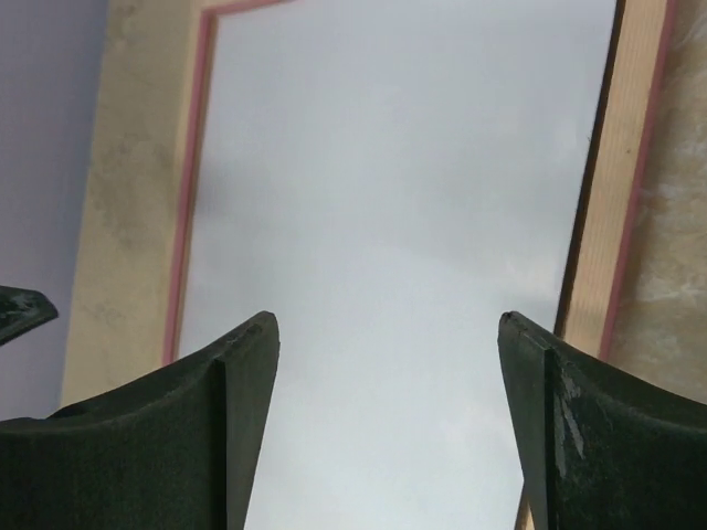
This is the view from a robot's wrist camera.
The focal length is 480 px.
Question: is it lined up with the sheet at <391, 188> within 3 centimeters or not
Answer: no

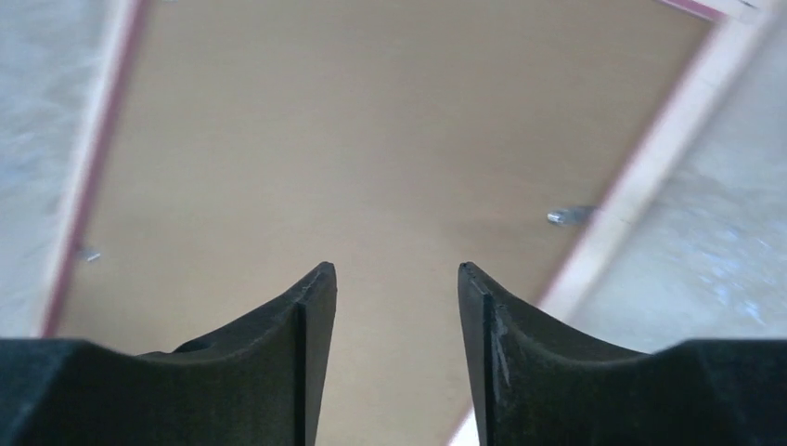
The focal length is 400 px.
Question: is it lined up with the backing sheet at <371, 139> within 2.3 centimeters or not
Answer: no

